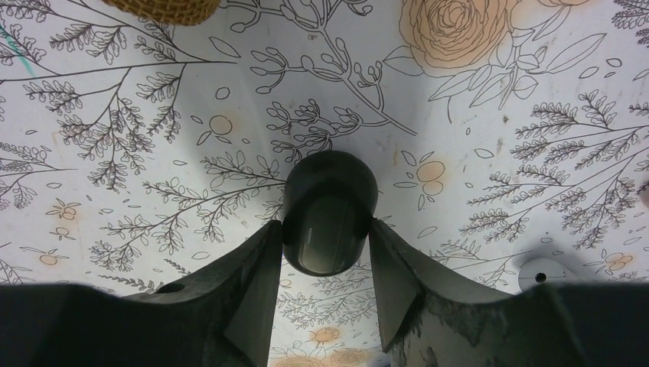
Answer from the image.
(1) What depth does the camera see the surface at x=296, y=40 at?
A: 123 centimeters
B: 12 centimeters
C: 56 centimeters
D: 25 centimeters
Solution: B
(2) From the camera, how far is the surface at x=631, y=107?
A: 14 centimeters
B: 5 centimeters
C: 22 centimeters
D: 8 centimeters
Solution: A
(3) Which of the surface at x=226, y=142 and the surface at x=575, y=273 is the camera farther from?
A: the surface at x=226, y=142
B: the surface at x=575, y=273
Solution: B
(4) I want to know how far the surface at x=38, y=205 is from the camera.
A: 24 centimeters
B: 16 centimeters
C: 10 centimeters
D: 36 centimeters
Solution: B
